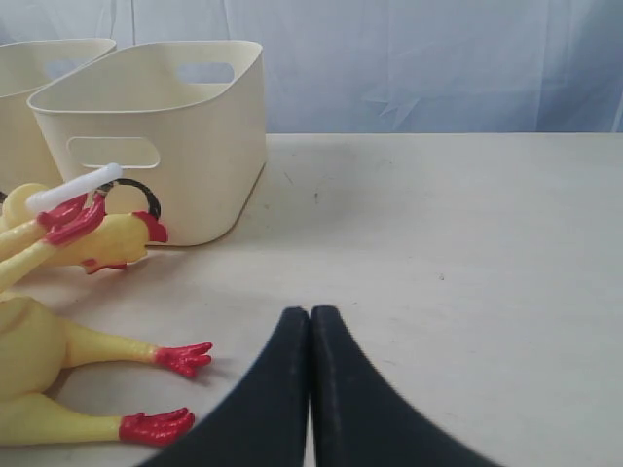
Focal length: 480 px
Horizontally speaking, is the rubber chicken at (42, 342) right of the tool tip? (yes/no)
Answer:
no
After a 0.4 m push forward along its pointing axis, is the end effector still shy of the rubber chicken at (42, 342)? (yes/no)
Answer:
no
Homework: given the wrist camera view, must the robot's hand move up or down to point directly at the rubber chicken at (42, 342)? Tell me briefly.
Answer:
Down from the camera's view.
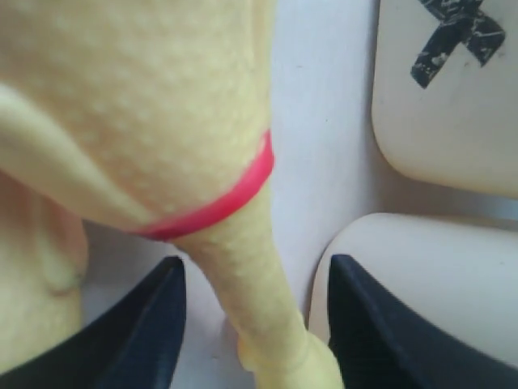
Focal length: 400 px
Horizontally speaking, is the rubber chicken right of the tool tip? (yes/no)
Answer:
no
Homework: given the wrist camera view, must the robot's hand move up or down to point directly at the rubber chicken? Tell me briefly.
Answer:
Up from the camera's view.
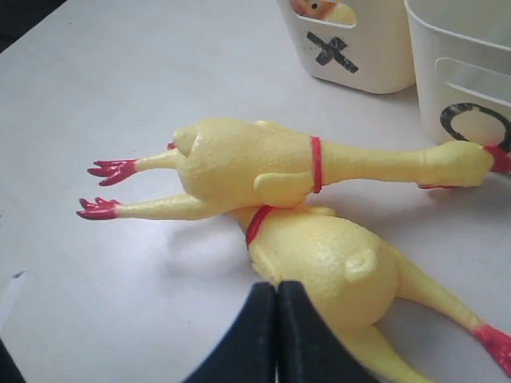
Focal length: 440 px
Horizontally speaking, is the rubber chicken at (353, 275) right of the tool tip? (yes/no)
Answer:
yes
